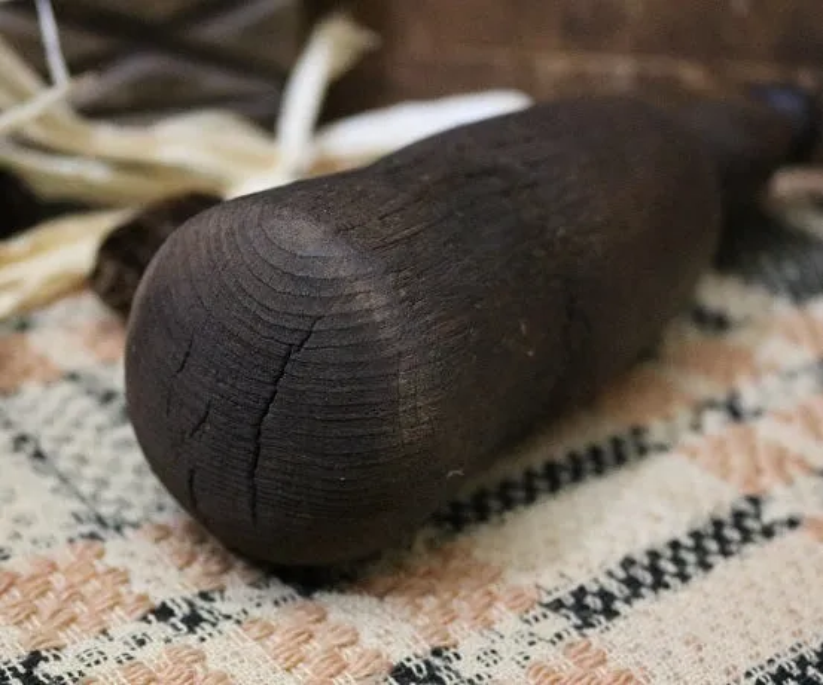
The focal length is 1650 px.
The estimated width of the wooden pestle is 6.5 cm.
